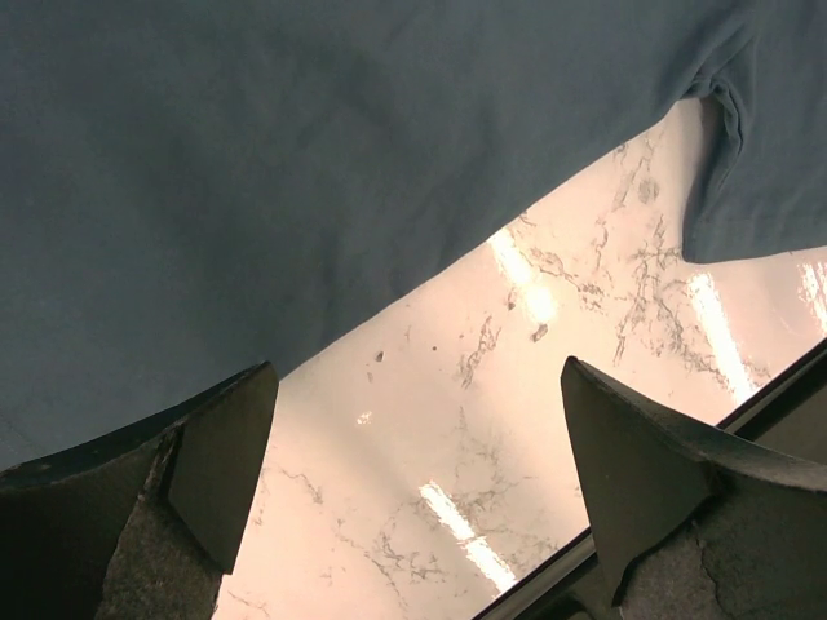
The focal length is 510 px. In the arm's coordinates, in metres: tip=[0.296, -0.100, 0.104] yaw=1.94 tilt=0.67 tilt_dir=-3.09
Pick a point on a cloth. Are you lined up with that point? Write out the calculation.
Cloth: at (237, 175)
Where the gripper would land if it went straight down: (369, 304)
Gap right in the image ≈ -0.054 m
Gap up in the image ≈ 0.058 m
Image right, in the arm's axes = (cos(yaw), sin(yaw)) = (cos(1.94), sin(1.94)) = (-0.361, 0.933)
Image up, in the arm's axes = (-sin(yaw), cos(yaw)) = (-0.933, -0.361)
Move = gap right × image right + gap up × image up = -0.054 × (-0.361, 0.933) + 0.058 × (-0.933, -0.361) = (-0.035, -0.071) m
Goal = tip + move = (0.296, -0.100) + (-0.035, -0.071) = (0.261, -0.171) m
Distance to move = √((-0.035)² + (-0.071)²) = 0.079 m
Lined up (within 0.02 m)? 0.079 ≥ 0.02, so no
